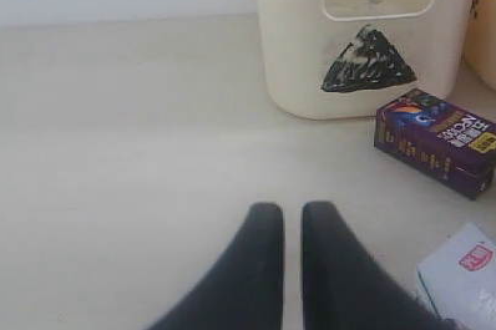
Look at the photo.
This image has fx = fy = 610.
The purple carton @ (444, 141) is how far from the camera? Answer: 40.1 cm
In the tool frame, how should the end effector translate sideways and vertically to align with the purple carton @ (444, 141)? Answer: Right 9.6 cm, then down 9.1 cm
